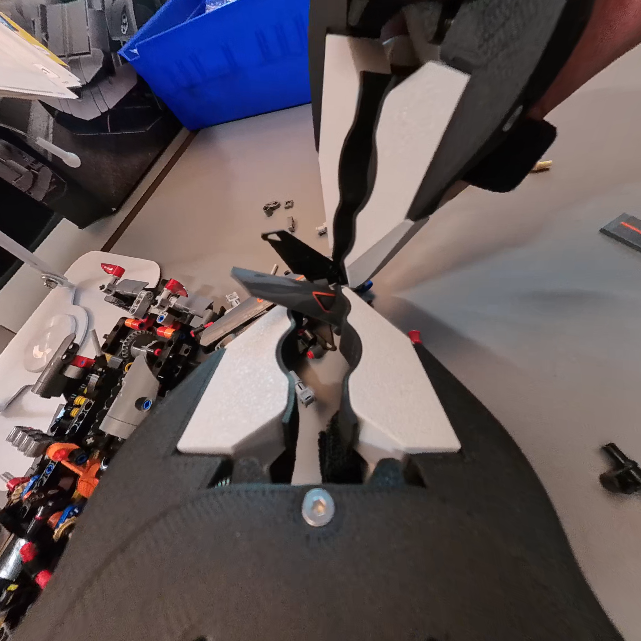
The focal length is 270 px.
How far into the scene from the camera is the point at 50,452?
0.505 feet

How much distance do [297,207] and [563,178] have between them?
203mm

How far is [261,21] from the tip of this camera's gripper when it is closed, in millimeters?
312

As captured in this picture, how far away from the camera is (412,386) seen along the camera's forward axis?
3.09 inches

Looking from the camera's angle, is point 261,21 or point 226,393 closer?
point 226,393

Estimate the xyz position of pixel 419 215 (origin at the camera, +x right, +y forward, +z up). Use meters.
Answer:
(0.035, 0.095, 0.037)

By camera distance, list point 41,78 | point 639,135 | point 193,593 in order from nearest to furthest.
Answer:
1. point 193,593
2. point 639,135
3. point 41,78

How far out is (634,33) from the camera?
7.0cm

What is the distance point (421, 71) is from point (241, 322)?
142 millimetres

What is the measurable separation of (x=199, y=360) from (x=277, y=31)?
336mm

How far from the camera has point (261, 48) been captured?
29.1cm

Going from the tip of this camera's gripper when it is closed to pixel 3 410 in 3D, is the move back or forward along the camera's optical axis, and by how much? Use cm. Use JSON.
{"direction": "forward", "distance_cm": 10.5}

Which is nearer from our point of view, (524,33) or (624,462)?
(524,33)

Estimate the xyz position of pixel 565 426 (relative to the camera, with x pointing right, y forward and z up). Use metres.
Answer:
(0.117, 0.129, -0.051)

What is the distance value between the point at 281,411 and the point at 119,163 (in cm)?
45.9

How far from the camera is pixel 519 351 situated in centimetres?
14.9

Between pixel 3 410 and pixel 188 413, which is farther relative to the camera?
pixel 3 410

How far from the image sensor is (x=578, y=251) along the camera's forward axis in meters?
0.162

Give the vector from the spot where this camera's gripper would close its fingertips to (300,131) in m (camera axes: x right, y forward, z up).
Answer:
(-0.023, 0.165, 0.207)

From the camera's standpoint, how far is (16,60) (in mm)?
203

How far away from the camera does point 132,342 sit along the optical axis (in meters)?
0.212

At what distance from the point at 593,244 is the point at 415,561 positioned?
20.7 centimetres

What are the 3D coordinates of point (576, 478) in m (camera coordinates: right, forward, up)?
(0.114, 0.120, -0.070)

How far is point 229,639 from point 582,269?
0.216 meters

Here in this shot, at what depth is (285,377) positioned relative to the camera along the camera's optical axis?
0.081 metres

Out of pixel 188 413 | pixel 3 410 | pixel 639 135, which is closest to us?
pixel 188 413

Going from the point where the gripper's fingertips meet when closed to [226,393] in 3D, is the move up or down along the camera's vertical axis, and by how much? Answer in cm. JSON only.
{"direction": "down", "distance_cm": 3.6}
